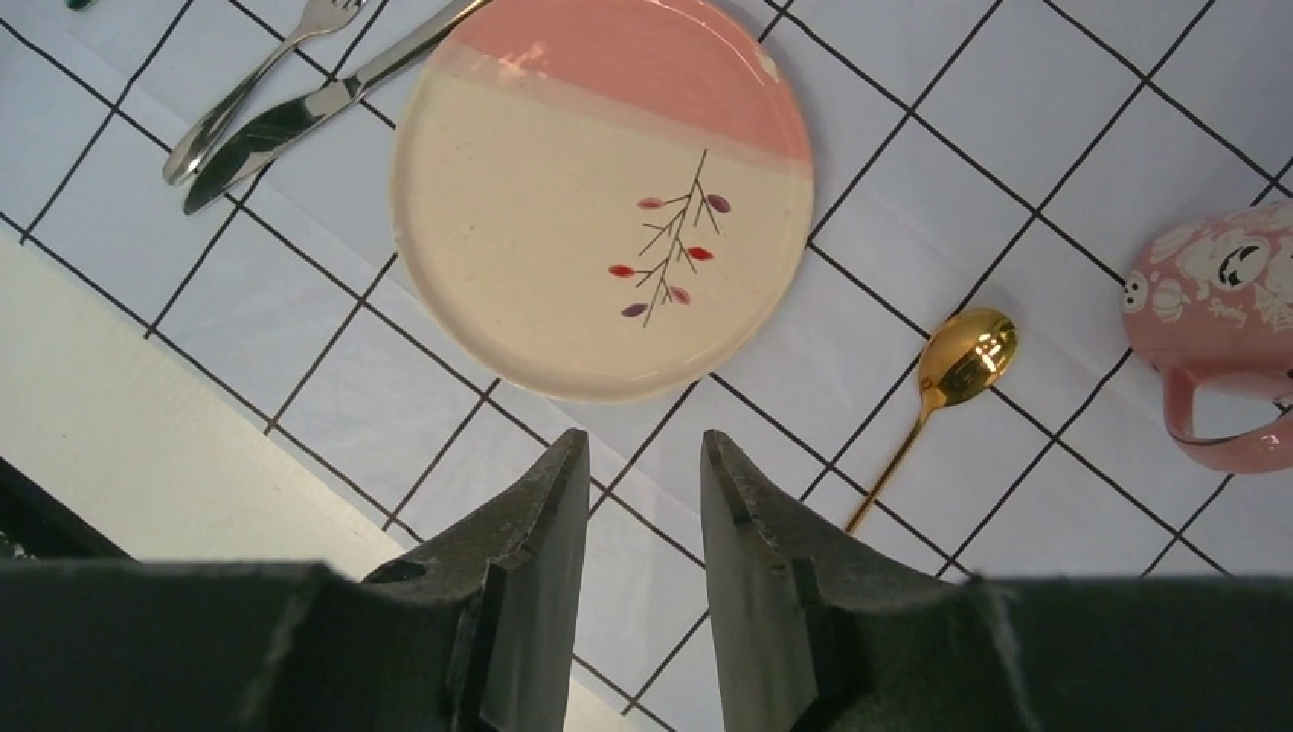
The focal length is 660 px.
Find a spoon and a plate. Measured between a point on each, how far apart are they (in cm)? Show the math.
Spoon: at (972, 346), depth ~ 31.3 cm
Plate: at (604, 166), depth ~ 32.9 cm
Difference in the image plane ~ 19.8 cm
Depth difference = 32.9 - 31.3 = 1.6 cm
Straight-line distance = sqrt(difference in the image plane**2 + depth difference**2) = sqrt(19.8**2 + 1.6**2) = 19.9 cm
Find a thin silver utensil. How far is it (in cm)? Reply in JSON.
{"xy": [200, 144], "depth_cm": 34.1}
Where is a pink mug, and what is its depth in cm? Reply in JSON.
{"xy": [1209, 281], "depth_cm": 27.2}
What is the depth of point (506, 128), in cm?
32.9
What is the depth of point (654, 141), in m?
0.33
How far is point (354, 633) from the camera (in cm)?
3.7
